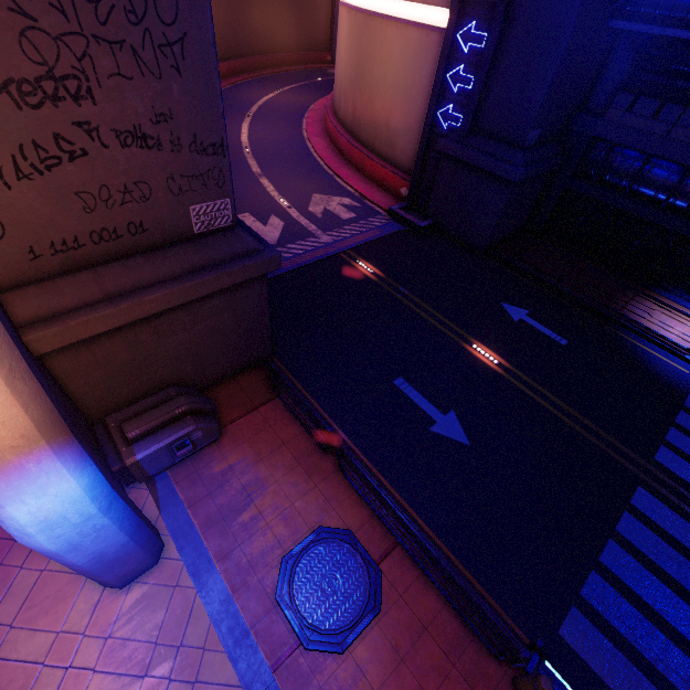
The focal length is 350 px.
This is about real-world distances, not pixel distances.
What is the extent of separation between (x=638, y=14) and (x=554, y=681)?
22060 millimetres

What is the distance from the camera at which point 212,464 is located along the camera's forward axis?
8880 mm

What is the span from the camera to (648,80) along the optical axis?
14.8 m

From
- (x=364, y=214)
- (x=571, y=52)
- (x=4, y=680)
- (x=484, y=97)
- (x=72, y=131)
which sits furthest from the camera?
(x=364, y=214)

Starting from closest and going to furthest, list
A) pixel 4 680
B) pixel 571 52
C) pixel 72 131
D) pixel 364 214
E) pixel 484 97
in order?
pixel 72 131, pixel 4 680, pixel 571 52, pixel 484 97, pixel 364 214

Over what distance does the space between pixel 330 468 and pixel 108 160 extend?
7943 millimetres

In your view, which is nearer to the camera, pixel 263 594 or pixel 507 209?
pixel 263 594

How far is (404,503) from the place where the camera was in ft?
29.2

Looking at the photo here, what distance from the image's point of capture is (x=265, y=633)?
266 inches

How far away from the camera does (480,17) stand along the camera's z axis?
46.0 ft

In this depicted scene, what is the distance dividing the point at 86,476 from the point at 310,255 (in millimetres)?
12778

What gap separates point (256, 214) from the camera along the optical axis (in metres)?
18.3

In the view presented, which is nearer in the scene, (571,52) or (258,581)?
(258,581)

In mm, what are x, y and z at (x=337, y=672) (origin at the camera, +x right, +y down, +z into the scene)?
(-141, 5995, 6489)

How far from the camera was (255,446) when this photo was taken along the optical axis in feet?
30.6

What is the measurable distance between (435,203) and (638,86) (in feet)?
29.0

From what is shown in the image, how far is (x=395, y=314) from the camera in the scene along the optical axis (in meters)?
14.0

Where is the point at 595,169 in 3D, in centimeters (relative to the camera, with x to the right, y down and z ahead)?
(1177, -825, 1664)

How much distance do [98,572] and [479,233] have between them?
18408 millimetres

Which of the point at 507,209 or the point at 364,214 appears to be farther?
the point at 364,214

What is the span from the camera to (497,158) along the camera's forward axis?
15.4m

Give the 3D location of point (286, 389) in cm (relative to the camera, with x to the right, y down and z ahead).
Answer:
(-160, 121, 968)

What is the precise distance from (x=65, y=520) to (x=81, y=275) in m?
4.29
